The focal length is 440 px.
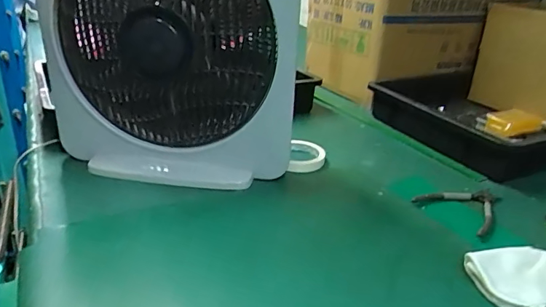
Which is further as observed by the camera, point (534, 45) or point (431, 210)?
point (534, 45)

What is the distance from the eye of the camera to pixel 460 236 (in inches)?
22.72

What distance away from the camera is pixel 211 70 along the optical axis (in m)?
0.620

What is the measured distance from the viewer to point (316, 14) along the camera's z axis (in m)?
1.148

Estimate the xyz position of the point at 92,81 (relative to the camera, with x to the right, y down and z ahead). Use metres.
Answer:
(-0.267, -0.106, 0.651)

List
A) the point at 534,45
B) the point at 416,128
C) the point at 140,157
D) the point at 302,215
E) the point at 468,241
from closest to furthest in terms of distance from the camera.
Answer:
1. the point at 468,241
2. the point at 302,215
3. the point at 140,157
4. the point at 416,128
5. the point at 534,45

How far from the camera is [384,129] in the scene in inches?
36.08

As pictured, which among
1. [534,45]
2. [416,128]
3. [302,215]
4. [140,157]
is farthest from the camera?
[534,45]

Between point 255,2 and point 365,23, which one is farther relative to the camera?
point 365,23

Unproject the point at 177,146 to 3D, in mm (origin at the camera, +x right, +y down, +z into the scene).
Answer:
(-148, -11, 686)

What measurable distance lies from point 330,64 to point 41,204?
33.39 inches

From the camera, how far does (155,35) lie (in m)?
0.593

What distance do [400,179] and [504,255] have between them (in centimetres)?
23.0

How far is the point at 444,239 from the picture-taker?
57.6 centimetres

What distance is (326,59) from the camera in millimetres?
1215

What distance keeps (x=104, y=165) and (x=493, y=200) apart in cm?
59.7

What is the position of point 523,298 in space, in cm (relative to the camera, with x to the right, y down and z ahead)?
(26.2, 15.2, 46.1)

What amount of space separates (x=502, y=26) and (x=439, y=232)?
633 mm

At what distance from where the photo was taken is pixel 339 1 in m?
1.046

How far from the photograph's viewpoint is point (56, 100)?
0.685 metres

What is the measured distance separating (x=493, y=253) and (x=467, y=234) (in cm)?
6.2

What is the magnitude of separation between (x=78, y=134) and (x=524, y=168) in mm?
730

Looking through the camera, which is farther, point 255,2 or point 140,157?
point 140,157
